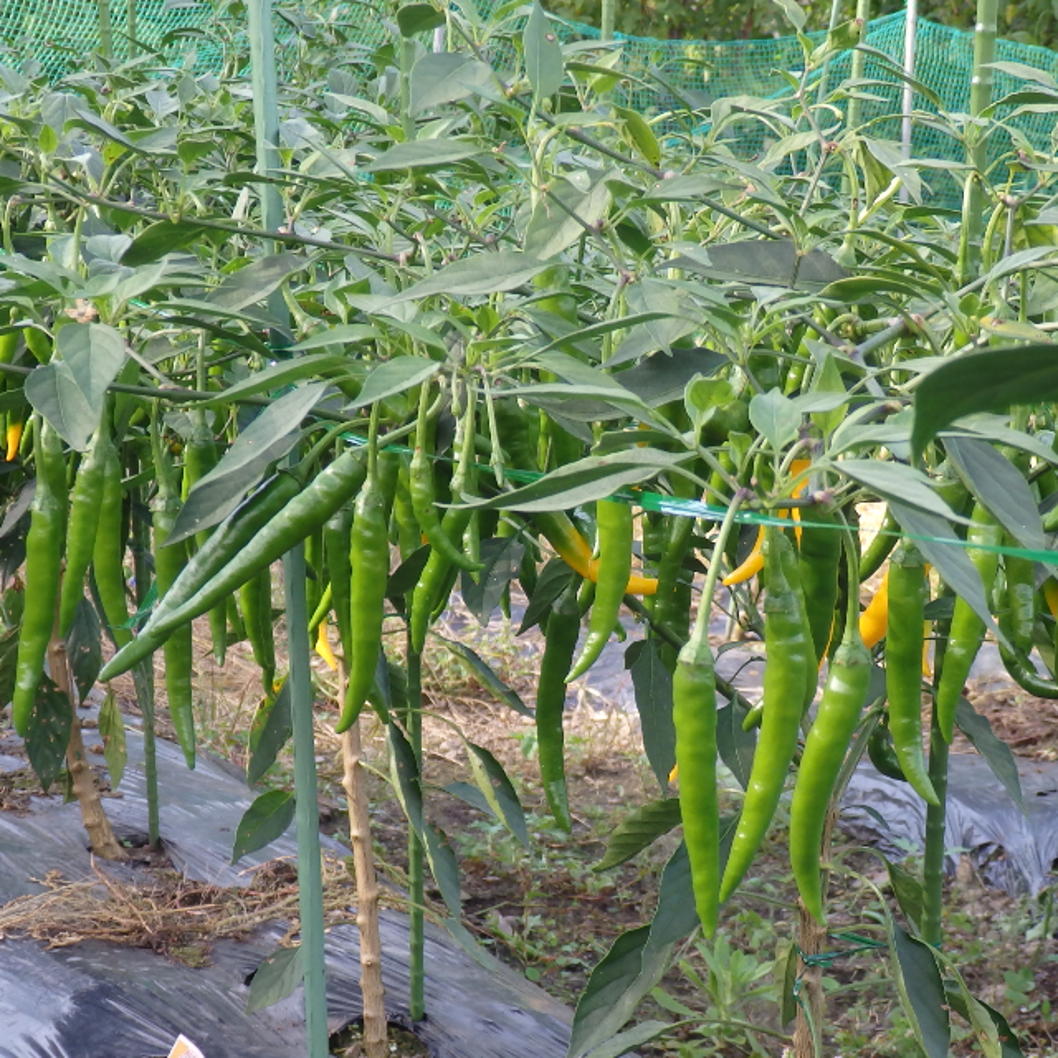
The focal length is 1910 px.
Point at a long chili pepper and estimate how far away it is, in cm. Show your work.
Pixel: (700, 746)
Edges: (706, 934), (736, 495)
Apparent span = √((736 − 706)² + (934 − 495)²) = 440 px
Real span ≈ 15.9 cm
Distance from the camera = focal length × real span ÷ apparent span = 1910 × 15.9 ÷ 440 = 69.0 cm
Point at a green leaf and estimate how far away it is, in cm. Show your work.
Pixel: (245, 462)
Edges: (171, 543), (319, 382)
Apparent span = √((319 − 171)² + (543 − 382)²) = 219 px
Real span ≈ 8.8 cm
Distance from the camera = focal length × real span ÷ apparent span = 1910 × 8.8 ÷ 219 = 76.7 cm
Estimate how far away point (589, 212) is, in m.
0.74
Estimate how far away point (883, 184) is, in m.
0.90
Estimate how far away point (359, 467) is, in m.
0.77
